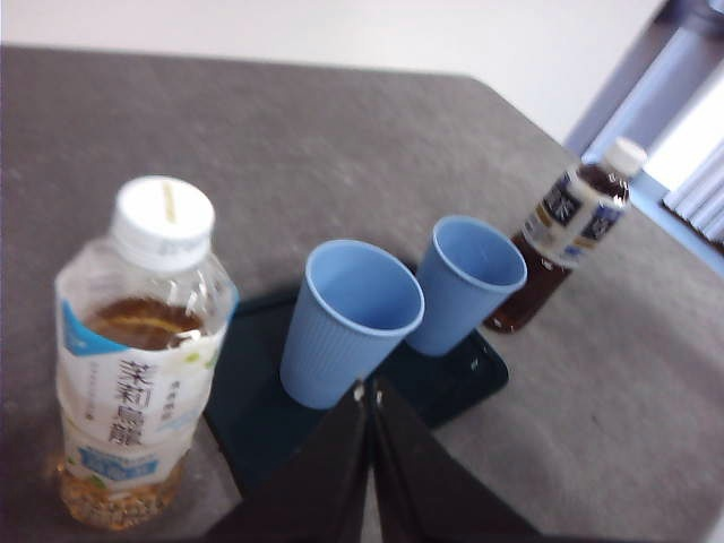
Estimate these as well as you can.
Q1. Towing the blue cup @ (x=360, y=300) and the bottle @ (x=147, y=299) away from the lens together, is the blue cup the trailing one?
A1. no

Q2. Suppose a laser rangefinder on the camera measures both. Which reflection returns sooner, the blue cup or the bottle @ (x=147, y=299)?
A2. the bottle

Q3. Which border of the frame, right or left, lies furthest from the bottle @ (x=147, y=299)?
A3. right

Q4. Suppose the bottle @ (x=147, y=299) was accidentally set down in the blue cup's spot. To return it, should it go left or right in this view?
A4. left

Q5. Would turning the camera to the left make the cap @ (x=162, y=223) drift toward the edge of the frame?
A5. no

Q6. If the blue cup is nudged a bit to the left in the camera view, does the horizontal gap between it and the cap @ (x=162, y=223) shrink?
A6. yes

